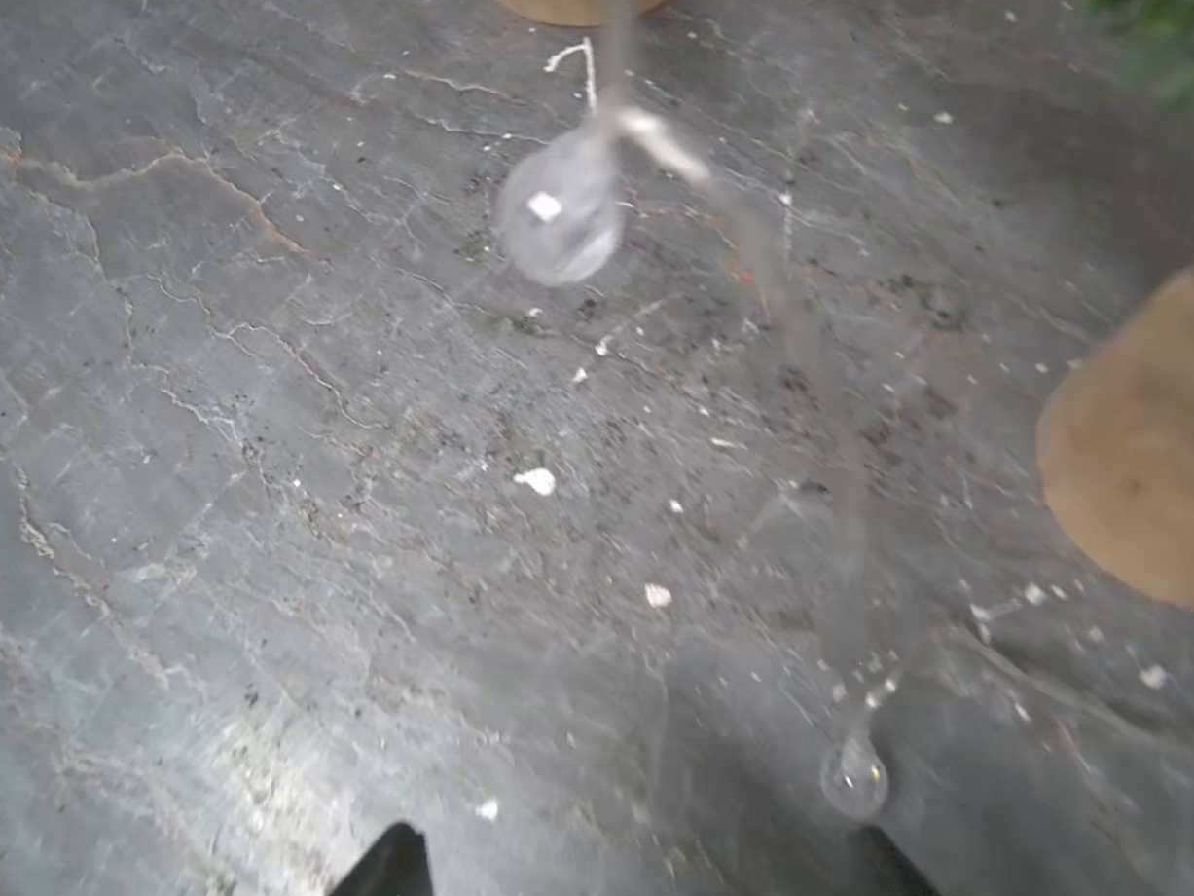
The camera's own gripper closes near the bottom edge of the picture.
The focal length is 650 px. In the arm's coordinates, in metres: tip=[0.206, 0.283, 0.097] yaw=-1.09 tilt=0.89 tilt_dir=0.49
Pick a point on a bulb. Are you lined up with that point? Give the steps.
Bulb: pixel (557, 201)
Going straight down, the gripper lands at: (647, 830)
Error right in the picture ≈ -0.036 m
Error up in the picture ≈ 0.201 m
Picture right, in the arm's axes = (cos(yaw), sin(yaw)) = (cos(-1.09), sin(-1.09)) = (0.462, -0.887)
Picture up, in the arm's axes = (-sin(yaw), cos(yaw)) = (0.887, 0.462)
Move = error right * picture right + error up * picture up = -0.036 * (0.462, -0.887) + 0.201 * (0.887, 0.462) = (0.162, 0.125) m
Target = tip + move = (0.206, 0.283) + (0.162, 0.125) = (0.368, 0.408) m
Distance to move = sqrt(0.162^2 + 0.125^2) = 0.205 m
Lined up (within 0.02 m)? 0.205 >= 0.02, so no
